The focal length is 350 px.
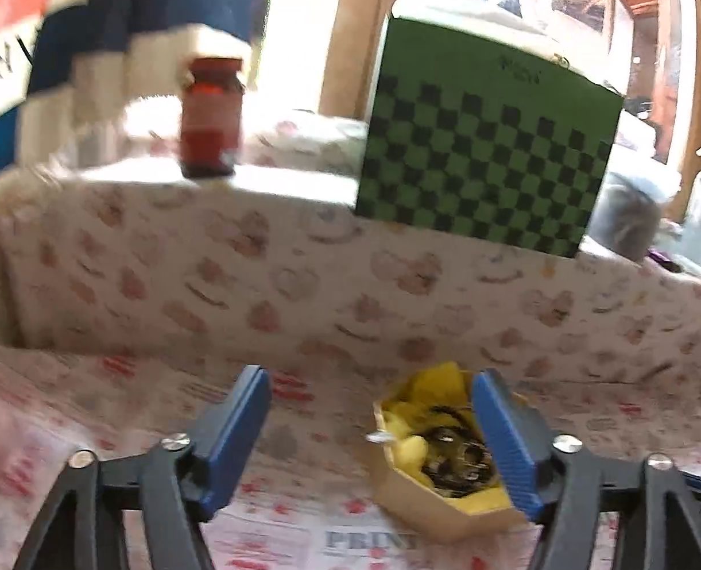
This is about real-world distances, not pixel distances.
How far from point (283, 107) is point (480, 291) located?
278 mm

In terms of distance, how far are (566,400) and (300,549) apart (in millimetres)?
283

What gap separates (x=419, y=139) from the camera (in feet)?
0.65

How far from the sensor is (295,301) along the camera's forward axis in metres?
0.28

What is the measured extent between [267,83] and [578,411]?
0.49 m

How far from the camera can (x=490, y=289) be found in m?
0.27

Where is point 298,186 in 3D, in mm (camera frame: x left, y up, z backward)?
(41, 77, -268)

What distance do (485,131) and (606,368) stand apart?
0.30 metres

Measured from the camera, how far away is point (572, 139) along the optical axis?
7.36 inches

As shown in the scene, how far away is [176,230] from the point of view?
0.26 metres

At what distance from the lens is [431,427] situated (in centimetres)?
22.6

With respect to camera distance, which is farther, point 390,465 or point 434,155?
point 434,155

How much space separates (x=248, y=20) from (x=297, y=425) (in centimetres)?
32.1

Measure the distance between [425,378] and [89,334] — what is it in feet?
1.14

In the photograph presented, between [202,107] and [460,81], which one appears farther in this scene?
[202,107]

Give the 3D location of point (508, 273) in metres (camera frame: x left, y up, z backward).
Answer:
(-0.127, 0.009, -0.263)

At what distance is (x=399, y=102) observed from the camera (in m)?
0.19

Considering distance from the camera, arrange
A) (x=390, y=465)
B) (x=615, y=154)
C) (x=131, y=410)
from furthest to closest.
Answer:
(x=615, y=154) > (x=131, y=410) > (x=390, y=465)

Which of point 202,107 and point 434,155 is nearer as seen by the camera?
point 434,155

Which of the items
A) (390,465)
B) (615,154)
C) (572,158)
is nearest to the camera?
(390,465)

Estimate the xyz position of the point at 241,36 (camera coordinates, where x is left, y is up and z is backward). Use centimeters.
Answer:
(9.3, 20.4, -22.8)

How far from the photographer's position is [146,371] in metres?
0.28

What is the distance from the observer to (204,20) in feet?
0.62
